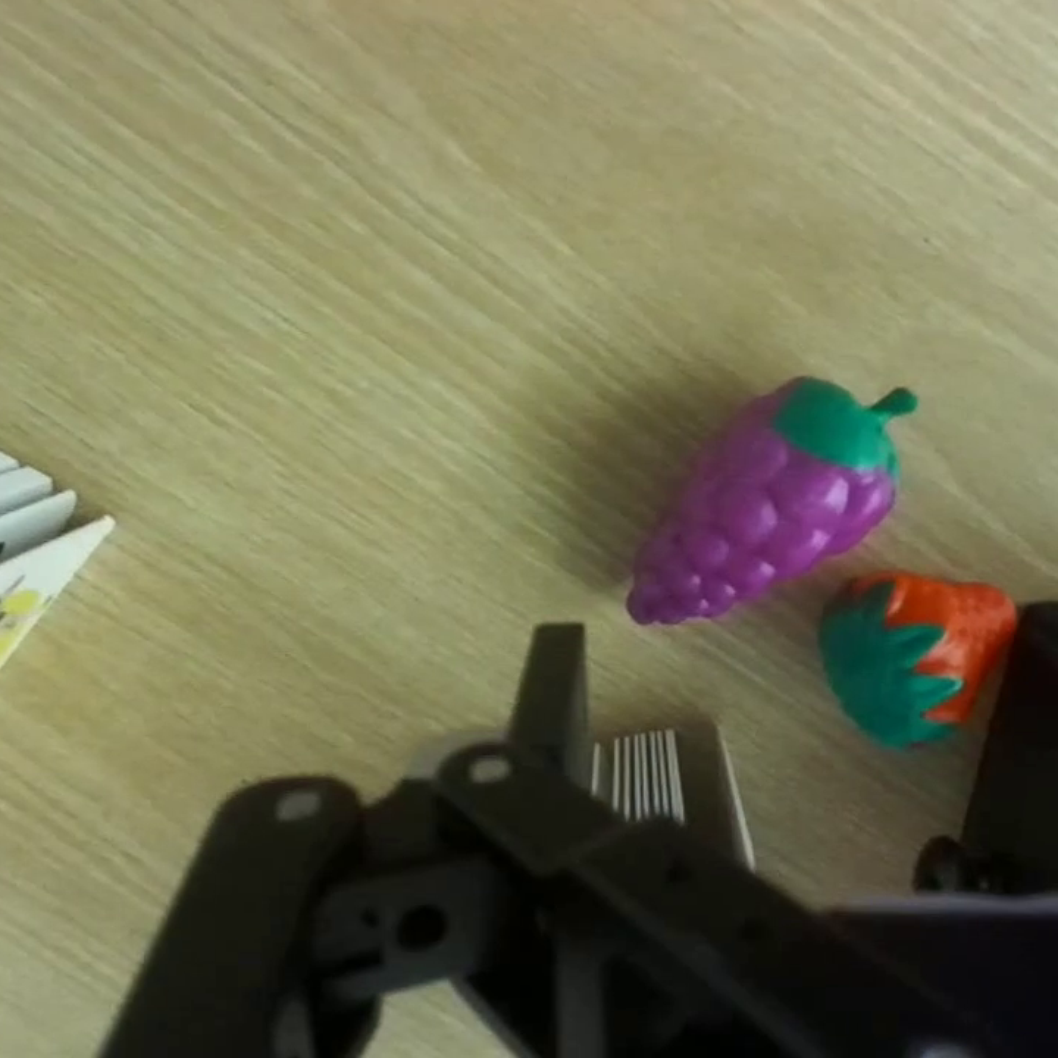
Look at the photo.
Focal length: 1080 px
The distance between the lens and the strawberry toy seen at (916,629) is 9.8 inches.
The true length of the purple grape toy seen at (792,482), not its pixel size, is 2.7 inches.
Measured across, the strawberry toy seen at (916,629) comes to 1.7 inches.
The z-distance from the camera to the purple grape toy seen at (792,482) is 9.4 inches.
The width across the purple grape toy seen at (792,482) works out to 1.5 inches.
